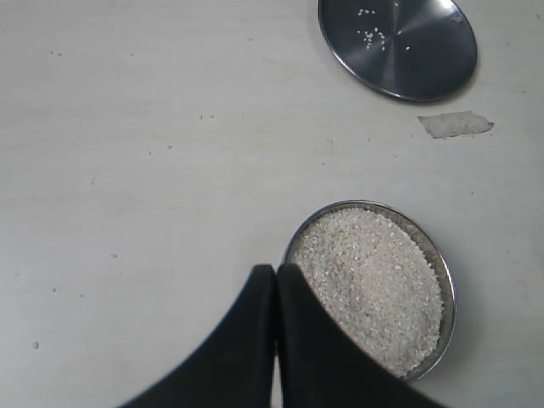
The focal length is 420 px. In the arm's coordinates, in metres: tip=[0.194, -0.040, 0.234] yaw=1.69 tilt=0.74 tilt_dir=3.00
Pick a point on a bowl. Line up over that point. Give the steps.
Bowl: at (418, 235)
Going straight down, the gripper lands at: (203, 325)
Error right in the image ≈ 0.172 m
Error up in the image ≈ 0.072 m
Image right, in the arm's axes = (cos(yaw), sin(yaw)) = (cos(1.69), sin(1.69)) = (-0.119, 0.993)
Image up, in the arm's axes = (-sin(yaw), cos(yaw)) = (-0.993, -0.119)
Move = error right * image right + error up * image up = 0.172 * (-0.119, 0.993) + 0.072 * (-0.993, -0.119) = (-0.092, 0.162) m
Goal = tip + move = (0.194, -0.040) + (-0.092, 0.162) = (0.102, 0.122) m
Distance to move = sqrt((-0.092)^2 + 0.162^2) = 0.186 m
Already lined up (within 0.02 m)? 0.186 >= 0.02, so no
